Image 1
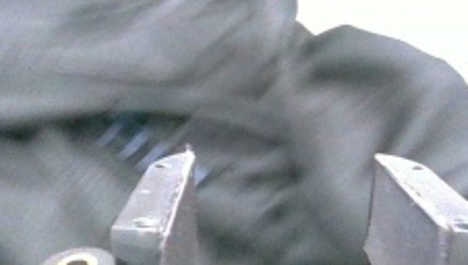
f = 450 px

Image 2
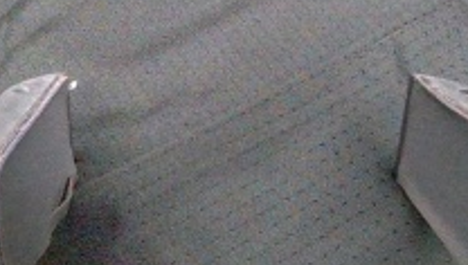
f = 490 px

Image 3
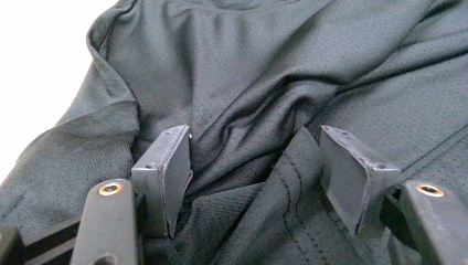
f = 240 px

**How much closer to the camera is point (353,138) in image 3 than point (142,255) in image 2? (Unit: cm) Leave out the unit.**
3.4

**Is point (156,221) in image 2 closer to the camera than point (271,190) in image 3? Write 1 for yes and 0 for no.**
0

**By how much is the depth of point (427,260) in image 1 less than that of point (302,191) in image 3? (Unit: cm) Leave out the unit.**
2.3

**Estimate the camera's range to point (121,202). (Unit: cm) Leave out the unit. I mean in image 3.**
6.1

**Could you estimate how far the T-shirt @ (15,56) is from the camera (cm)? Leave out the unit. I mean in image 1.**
22.5

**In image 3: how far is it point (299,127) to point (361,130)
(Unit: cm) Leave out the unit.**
3.2

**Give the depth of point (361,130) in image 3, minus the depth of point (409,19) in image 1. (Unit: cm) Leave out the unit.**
-12.3

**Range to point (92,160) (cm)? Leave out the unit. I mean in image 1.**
19.6

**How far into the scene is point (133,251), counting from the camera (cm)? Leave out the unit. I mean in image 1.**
7.2

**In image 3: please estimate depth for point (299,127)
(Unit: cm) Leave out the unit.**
12.7

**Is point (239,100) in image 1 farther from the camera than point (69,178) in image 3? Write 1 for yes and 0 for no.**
1

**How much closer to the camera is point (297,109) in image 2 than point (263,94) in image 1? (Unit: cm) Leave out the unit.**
6.8

